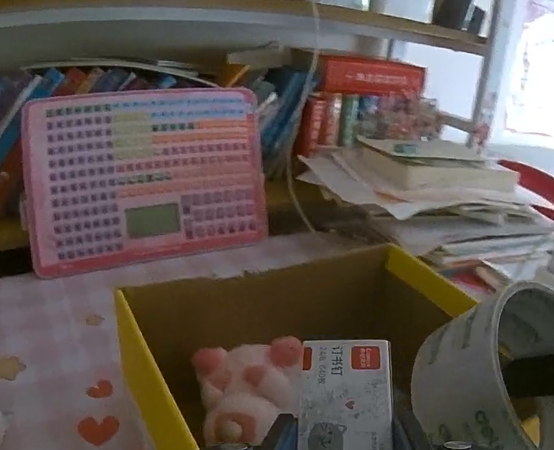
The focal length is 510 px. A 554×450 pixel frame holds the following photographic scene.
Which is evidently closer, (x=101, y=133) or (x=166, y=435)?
(x=166, y=435)

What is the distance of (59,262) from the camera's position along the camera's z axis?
571 millimetres

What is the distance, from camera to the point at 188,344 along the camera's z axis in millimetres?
364

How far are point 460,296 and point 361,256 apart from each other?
9.3 cm

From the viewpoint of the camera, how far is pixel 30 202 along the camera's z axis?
55.8 cm

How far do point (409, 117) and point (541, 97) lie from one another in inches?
29.14

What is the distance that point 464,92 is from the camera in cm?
107.2

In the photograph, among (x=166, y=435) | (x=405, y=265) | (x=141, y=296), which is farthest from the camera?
(x=405, y=265)

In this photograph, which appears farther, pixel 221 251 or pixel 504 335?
pixel 221 251

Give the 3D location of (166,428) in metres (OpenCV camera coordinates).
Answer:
(-0.060, 0.102, 0.243)

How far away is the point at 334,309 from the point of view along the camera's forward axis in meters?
0.424

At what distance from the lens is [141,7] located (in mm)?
627

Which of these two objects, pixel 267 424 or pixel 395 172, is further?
pixel 395 172

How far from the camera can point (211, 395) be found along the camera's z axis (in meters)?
0.325

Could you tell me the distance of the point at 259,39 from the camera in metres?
0.835

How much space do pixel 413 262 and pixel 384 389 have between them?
11.25 inches

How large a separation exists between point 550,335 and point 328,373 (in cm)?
11.6

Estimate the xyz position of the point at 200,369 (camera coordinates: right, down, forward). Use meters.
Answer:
(-0.056, 0.101, 0.347)

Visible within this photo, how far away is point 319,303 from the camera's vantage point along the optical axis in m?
0.414

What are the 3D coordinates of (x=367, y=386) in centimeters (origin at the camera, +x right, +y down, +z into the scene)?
(2.5, 4.5, 13.5)

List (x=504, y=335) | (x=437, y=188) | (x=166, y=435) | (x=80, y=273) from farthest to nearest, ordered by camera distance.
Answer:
(x=437, y=188)
(x=80, y=273)
(x=166, y=435)
(x=504, y=335)

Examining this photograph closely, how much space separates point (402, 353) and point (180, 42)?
0.612m

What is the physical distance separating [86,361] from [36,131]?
29.7 cm
